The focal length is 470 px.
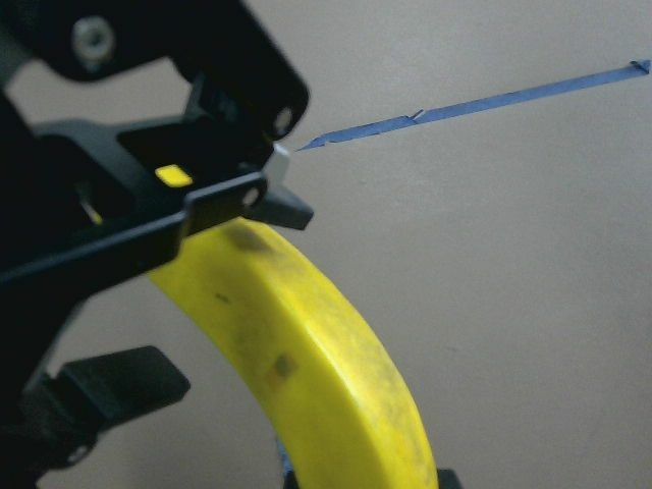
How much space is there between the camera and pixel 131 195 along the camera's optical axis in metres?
0.086

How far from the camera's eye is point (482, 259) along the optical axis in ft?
0.974

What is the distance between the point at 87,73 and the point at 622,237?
31.7 cm

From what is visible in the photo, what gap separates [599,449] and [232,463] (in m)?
0.200

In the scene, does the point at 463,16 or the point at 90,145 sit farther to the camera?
the point at 463,16

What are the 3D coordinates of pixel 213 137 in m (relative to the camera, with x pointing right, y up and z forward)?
(-0.027, 0.025, 0.110)

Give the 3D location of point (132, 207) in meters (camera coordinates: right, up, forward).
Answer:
(-0.035, 0.006, 0.086)

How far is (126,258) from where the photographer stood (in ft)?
0.261

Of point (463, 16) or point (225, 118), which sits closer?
point (225, 118)

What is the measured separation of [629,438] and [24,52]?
307 mm

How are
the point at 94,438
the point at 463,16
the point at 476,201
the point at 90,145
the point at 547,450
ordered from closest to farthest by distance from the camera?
1. the point at 90,145
2. the point at 94,438
3. the point at 547,450
4. the point at 476,201
5. the point at 463,16

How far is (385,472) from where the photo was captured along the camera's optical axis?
10.9 cm

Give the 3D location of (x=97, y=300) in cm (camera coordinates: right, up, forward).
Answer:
(-15.0, -3.7, 30.7)

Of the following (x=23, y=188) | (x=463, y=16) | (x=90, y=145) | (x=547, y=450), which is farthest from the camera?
(x=463, y=16)

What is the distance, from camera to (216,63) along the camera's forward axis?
3.45 inches

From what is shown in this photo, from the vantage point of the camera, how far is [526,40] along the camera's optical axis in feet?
1.181

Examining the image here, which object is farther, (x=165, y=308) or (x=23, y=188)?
(x=165, y=308)

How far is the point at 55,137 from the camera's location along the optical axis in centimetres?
9.0

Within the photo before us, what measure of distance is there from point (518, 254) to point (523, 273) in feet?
0.043

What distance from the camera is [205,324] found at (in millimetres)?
133

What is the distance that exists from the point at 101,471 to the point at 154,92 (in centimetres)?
26.8

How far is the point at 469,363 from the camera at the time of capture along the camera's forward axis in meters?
0.274

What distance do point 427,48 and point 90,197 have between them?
331 mm
